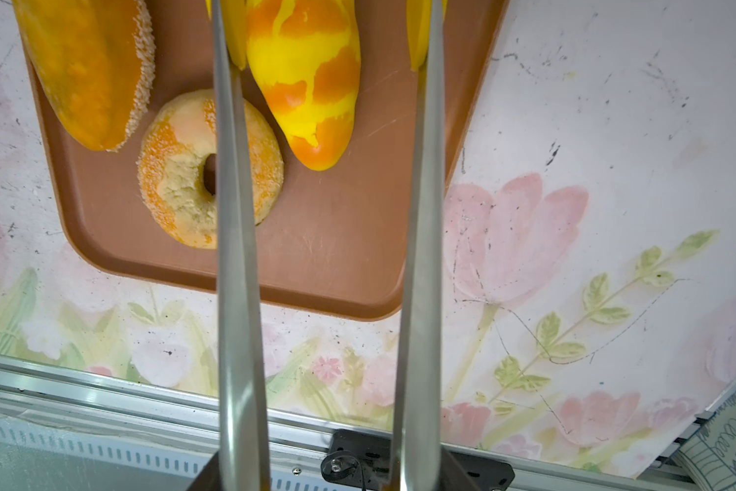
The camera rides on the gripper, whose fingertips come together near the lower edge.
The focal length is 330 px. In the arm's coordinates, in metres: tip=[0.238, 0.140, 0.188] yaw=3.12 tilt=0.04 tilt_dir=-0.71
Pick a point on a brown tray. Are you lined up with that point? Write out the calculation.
Brown tray: at (332, 235)
Going straight down, the gripper lands at: (335, 243)
Gap right in the picture ≈ -0.002 m
Gap up in the picture ≈ 0.007 m
Picture right, in the arm's axes = (cos(yaw), sin(yaw)) = (cos(3.12), sin(3.12)) = (-1.000, 0.022)
Picture up, in the arm's axes = (-sin(yaw), cos(yaw)) = (-0.022, -1.000)
Move = gap right · picture right + gap up · picture up = -0.002 · (-1.000, 0.022) + 0.007 · (-0.022, -1.000) = (0.002, -0.007) m
Target = tip + move = (0.238, 0.140) + (0.002, -0.007) = (0.240, 0.133) m
Distance to move = √(0.002² + (-0.007)²) = 0.007 m
Lined up (within 0.02 m)? 0.007 < 0.02, so yes
